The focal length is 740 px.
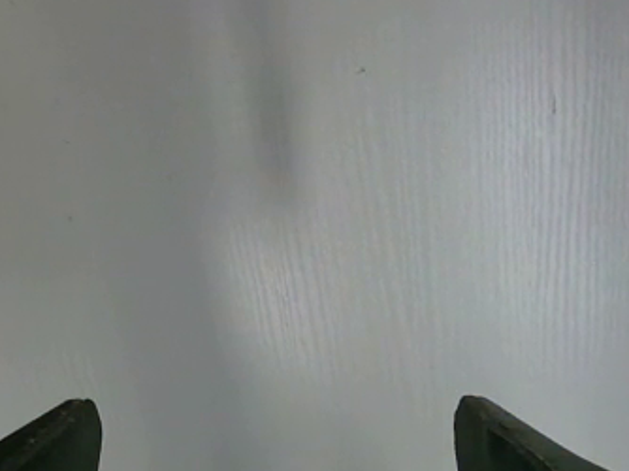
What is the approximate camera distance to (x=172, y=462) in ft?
1.116

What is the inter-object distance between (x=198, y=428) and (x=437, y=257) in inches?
5.39

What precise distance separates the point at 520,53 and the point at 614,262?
10.8cm

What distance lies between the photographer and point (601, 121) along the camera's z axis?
0.337m

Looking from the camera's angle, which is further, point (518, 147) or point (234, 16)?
point (518, 147)

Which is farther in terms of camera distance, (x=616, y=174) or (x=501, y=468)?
(x=616, y=174)

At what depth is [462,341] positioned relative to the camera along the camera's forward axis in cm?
35.0

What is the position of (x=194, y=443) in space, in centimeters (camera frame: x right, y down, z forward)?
(-5.7, 9.9, 34.0)

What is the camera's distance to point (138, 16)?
0.298m

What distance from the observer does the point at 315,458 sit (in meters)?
0.352

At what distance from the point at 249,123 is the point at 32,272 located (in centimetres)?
11.3

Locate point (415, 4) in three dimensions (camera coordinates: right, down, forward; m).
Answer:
(0.040, -0.093, 0.314)

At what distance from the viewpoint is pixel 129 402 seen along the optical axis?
331 millimetres

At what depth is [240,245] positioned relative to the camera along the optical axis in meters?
0.324

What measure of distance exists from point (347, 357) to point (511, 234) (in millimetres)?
93

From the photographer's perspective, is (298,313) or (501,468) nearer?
(501,468)

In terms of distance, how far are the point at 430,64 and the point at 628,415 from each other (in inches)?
7.99

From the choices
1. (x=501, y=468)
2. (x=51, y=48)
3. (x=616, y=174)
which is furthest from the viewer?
(x=616, y=174)

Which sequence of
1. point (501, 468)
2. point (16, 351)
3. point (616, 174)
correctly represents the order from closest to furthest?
point (501, 468) < point (16, 351) < point (616, 174)

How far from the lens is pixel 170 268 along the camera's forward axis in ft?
1.053

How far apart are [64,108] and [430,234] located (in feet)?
0.542

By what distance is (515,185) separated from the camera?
337 mm

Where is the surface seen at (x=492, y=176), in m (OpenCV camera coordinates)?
(0.078, -0.025, 0.335)
